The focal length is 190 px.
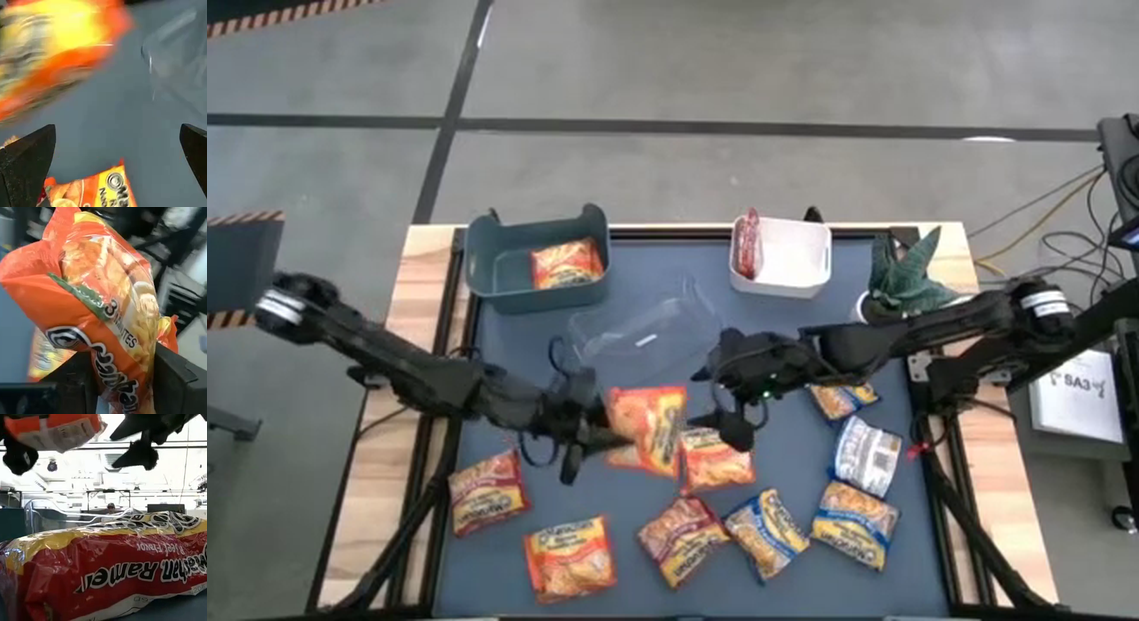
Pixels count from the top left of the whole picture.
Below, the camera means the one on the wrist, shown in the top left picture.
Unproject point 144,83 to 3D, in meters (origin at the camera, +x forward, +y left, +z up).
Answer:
(0.342, -0.075, 0.036)

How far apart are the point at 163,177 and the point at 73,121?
0.555 ft

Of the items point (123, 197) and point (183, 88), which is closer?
point (123, 197)

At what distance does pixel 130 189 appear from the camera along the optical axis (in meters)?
0.254

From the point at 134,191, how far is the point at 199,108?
161 millimetres

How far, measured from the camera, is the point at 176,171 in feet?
0.834

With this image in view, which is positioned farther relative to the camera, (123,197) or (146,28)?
(146,28)

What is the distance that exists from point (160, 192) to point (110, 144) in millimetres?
95

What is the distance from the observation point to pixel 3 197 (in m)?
0.061

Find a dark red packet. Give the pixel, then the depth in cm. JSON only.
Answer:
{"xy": [94, 192], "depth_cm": 23.0}

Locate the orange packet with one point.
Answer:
[42, 57]

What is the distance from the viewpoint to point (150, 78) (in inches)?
13.59

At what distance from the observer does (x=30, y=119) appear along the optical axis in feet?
1.150

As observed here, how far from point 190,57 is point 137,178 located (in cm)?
23.4

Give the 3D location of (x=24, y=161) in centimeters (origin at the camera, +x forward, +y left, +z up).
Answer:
(7.2, 3.1, -2.3)

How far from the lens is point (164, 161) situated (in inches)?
10.42

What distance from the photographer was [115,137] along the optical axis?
29.9cm

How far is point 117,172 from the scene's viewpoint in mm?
243

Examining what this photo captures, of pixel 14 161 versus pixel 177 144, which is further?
pixel 177 144
